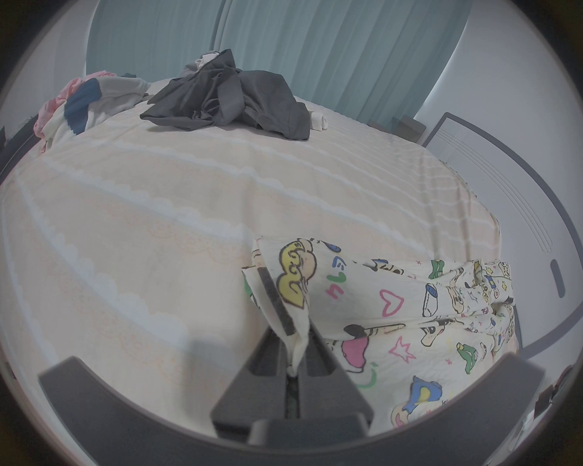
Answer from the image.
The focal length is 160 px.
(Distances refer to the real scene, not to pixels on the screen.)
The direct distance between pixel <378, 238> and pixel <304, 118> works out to 11 in.
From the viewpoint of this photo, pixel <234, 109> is 8 in away.
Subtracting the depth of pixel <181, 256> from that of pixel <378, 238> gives 3 in.
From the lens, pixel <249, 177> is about 6 in away.
